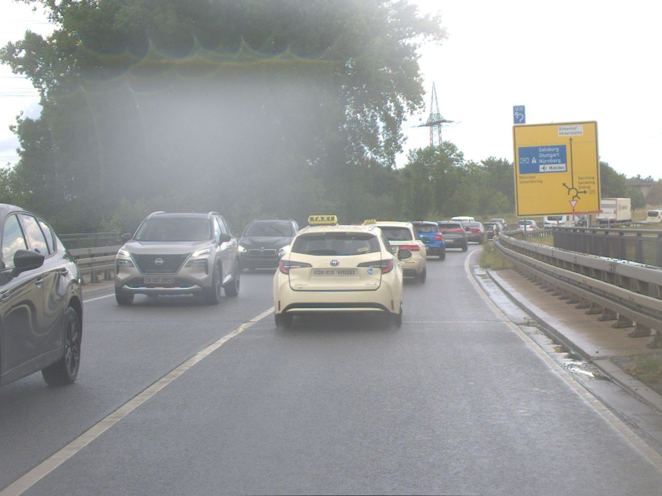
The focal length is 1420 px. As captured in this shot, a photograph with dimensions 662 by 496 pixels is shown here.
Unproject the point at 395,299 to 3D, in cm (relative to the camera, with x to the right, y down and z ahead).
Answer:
(84, 67, 1856)

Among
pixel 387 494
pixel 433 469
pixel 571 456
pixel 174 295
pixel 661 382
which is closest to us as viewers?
pixel 387 494

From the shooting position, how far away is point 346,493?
7958 millimetres

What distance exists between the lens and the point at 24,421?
10.9 meters

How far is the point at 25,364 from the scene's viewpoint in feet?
36.7

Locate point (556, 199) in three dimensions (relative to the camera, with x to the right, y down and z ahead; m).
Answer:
(10.95, -2.34, 68.62)

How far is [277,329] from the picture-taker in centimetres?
1944

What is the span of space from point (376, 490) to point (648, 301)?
7.44 meters

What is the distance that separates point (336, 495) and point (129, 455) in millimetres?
2020

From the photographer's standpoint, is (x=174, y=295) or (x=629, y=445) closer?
(x=629, y=445)

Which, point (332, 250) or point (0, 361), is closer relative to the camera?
point (0, 361)

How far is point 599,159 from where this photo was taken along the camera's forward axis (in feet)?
224

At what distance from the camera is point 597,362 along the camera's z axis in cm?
1444

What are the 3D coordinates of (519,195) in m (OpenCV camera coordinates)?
(9.20, -2.56, 68.90)

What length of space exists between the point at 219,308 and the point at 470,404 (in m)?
13.0

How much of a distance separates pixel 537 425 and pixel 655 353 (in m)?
4.74

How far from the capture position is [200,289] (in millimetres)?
25817

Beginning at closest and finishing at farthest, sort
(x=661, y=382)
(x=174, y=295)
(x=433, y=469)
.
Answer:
(x=433, y=469) < (x=661, y=382) < (x=174, y=295)

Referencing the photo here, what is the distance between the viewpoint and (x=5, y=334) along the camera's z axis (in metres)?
10.5

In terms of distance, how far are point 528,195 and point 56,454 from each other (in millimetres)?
60661

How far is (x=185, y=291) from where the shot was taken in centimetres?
2574

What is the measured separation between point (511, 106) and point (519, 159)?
261cm

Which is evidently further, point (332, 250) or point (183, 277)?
point (183, 277)
